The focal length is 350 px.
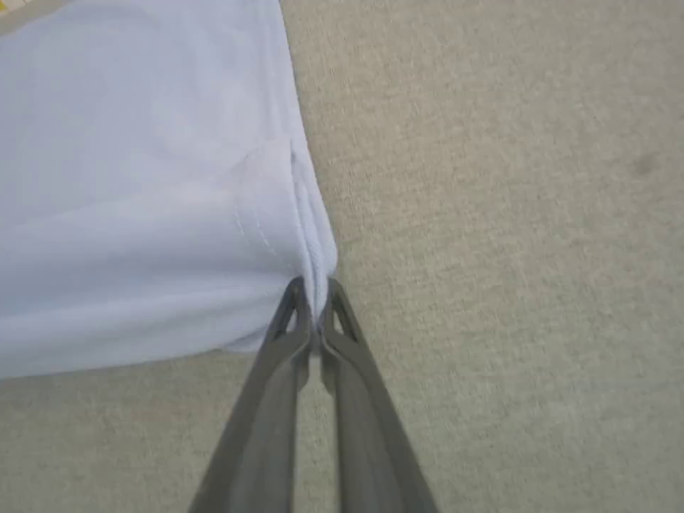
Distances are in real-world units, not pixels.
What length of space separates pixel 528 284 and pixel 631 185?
0.06m

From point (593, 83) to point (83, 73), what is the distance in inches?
11.13

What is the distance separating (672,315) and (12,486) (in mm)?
303

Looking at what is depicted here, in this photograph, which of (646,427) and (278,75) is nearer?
(646,427)

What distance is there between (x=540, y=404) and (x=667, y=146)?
0.13 metres

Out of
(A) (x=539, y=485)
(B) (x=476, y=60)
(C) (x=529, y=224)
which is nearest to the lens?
(A) (x=539, y=485)

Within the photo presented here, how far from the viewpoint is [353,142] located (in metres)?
0.17

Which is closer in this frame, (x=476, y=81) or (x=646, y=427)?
(x=646, y=427)

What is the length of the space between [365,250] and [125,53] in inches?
7.66

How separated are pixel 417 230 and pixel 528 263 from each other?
1.83 inches

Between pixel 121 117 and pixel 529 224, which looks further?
pixel 121 117

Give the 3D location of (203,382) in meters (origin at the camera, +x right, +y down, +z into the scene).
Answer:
(-0.062, 0.057, 0.153)

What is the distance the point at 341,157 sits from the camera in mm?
173

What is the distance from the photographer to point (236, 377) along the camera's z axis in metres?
0.15

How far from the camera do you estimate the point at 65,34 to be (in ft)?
0.70

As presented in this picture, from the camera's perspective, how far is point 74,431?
15.4 centimetres

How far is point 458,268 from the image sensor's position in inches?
6.16

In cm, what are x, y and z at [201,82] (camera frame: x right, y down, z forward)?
(-7.9, -9.8, 19.0)

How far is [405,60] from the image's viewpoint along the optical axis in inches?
7.32

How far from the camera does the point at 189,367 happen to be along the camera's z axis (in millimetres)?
155

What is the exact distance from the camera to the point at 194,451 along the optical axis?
0.480ft

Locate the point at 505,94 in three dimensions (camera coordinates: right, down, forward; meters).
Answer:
(0.078, -0.077, 0.176)

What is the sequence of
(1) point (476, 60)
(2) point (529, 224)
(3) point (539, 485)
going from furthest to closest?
(1) point (476, 60) > (2) point (529, 224) > (3) point (539, 485)
